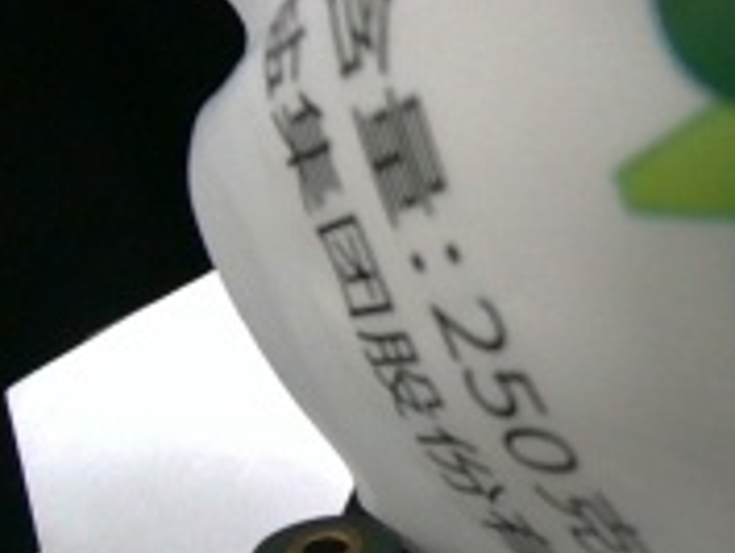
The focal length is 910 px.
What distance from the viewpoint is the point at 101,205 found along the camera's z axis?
39.48 inches

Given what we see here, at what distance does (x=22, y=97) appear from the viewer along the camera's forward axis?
0.94 m

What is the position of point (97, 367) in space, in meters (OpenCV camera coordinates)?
(-0.101, 0.036, 0.378)

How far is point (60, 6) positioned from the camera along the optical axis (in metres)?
0.93

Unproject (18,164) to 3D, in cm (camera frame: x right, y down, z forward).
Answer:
(-32.4, -10.4, 96.7)

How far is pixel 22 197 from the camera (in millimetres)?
980

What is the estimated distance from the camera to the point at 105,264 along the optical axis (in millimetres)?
1029

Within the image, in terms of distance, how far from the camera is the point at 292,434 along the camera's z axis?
0.28m

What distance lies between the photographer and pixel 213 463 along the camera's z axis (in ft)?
0.94

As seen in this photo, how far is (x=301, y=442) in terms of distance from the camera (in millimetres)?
275

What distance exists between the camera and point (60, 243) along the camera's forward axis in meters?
1.01

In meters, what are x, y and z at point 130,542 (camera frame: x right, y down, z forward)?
(-0.066, 0.076, 0.272)
